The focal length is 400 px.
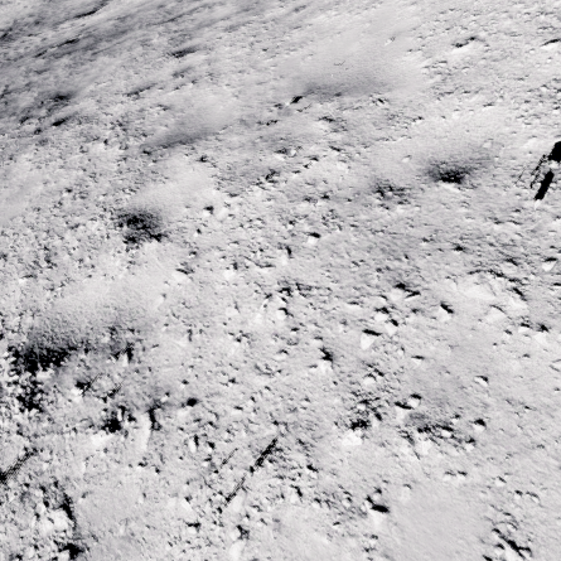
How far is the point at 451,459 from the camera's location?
1511 mm

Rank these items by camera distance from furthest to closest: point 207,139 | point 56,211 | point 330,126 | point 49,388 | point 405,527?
point 56,211
point 207,139
point 330,126
point 49,388
point 405,527

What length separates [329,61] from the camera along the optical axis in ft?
11.9

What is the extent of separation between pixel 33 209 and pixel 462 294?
160 inches

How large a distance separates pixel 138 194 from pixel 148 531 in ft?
8.14

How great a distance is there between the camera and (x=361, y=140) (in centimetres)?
275

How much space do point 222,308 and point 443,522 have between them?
149cm

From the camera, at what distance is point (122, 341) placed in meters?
2.57

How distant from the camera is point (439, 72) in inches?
105

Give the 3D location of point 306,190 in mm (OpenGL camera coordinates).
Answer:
(187, 606, -2665)

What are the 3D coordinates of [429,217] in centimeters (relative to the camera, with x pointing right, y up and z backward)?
(84, 36, -216)

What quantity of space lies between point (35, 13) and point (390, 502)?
56972 millimetres

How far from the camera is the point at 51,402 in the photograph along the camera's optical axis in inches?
99.5

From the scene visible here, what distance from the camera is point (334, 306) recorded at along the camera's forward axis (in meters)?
2.08

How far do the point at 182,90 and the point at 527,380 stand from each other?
4790mm

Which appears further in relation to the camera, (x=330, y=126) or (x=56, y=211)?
(x=56, y=211)

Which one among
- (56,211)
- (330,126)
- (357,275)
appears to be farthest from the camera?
(56,211)

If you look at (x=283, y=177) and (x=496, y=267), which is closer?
(x=496, y=267)

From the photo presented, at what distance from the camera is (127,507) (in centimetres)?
197

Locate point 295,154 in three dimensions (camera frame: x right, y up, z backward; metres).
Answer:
(0.12, 0.94, -2.94)

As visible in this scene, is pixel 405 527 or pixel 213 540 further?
pixel 213 540

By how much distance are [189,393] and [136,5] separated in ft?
51.3

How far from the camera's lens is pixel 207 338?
232 centimetres
